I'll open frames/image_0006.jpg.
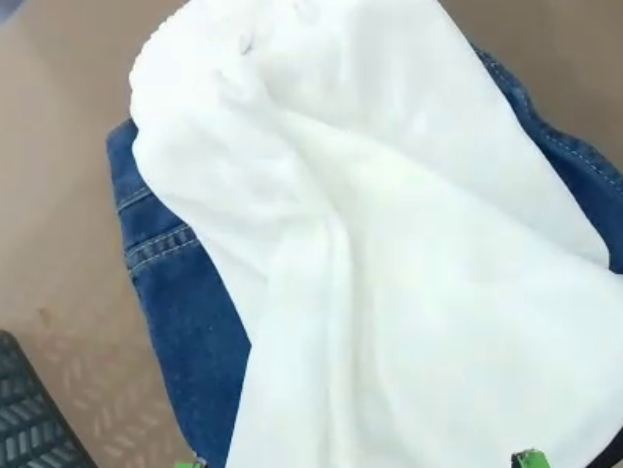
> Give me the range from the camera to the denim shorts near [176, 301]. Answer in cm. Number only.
27.9
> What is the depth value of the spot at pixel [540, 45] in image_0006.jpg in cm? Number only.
26.3
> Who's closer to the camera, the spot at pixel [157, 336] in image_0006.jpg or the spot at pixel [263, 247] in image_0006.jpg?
spot at pixel [263, 247] in image_0006.jpg
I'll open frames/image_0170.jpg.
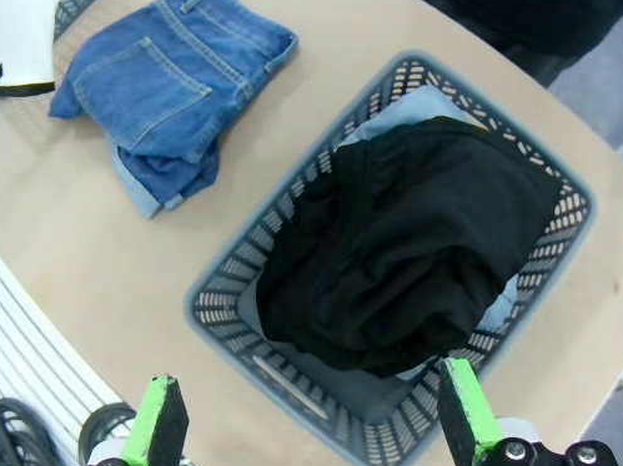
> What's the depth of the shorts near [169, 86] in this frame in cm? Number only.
47.8
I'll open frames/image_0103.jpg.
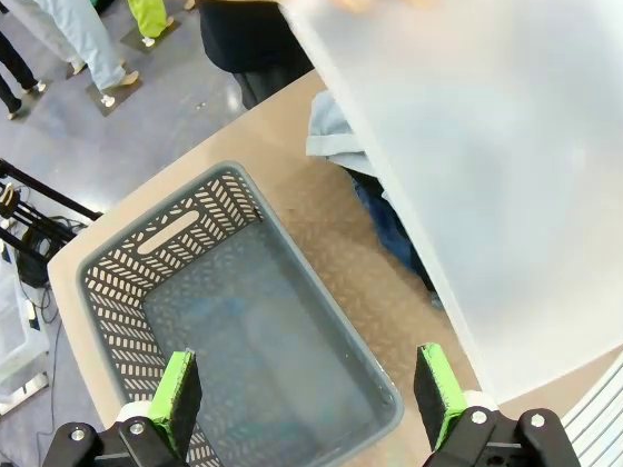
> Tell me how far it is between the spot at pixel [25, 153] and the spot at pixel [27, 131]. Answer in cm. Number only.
19.1
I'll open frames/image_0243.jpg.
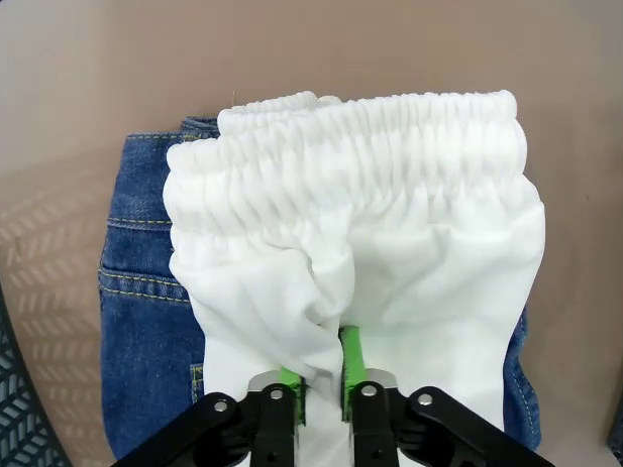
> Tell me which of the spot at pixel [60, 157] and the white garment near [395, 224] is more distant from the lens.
spot at pixel [60, 157]
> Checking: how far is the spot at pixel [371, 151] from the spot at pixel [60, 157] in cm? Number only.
17.8
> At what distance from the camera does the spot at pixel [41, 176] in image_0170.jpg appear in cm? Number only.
51.1
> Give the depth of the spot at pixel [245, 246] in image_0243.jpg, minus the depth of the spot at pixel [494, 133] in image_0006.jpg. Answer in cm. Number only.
-10.6
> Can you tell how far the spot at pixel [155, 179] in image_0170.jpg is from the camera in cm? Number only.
47.2
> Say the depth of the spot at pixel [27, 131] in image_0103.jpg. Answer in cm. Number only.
206.1
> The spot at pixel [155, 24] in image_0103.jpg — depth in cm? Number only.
202.3
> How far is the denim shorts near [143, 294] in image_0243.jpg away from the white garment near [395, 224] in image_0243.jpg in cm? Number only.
11.7
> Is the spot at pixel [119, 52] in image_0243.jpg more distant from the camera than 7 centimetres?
yep
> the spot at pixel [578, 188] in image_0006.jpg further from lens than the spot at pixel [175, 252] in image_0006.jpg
nope
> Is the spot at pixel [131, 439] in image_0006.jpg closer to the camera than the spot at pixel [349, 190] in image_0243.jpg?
nope
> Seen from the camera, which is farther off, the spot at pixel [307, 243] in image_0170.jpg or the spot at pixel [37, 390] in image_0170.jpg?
spot at pixel [37, 390] in image_0170.jpg
